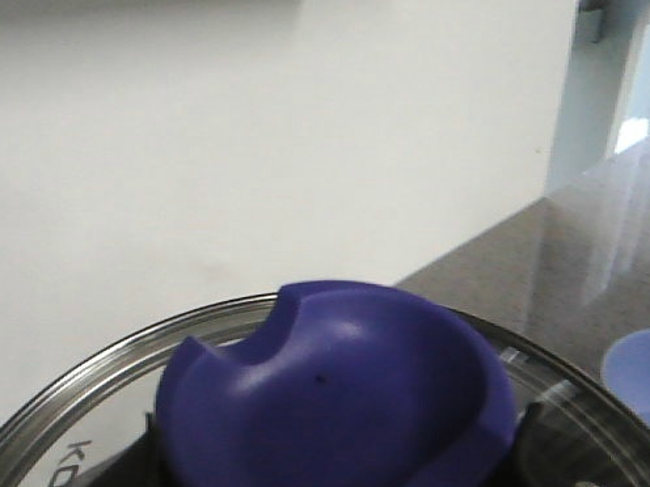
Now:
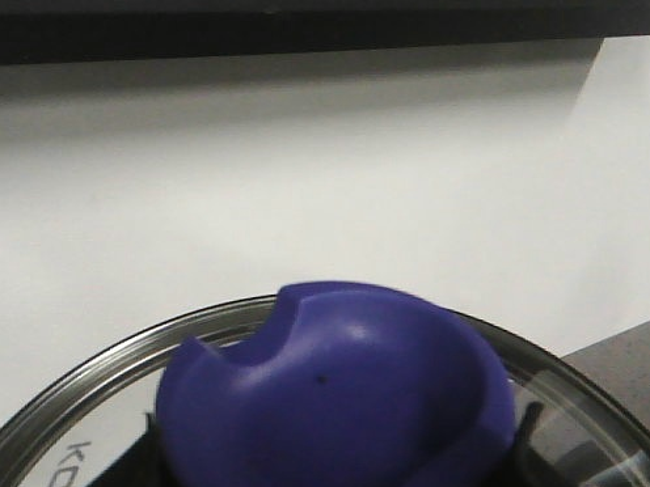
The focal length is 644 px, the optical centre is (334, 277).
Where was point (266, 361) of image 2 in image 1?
moved
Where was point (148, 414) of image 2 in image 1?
moved
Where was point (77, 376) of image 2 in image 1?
moved
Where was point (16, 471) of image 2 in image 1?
moved
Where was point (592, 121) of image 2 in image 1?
[331, 39]
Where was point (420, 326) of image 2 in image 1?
moved
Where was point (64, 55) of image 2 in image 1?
out of view
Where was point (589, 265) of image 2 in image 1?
[361, 205]
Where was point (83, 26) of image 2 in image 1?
out of view
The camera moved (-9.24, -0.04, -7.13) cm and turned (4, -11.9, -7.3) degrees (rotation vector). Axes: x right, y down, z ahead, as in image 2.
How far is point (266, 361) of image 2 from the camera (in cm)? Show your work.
Match in image 1: it moved, so can't triangulate
Estimated depth: about 11.8 cm
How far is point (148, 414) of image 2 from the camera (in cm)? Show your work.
Match in image 1: it moved, so can't triangulate
Estimated depth: about 16.6 cm
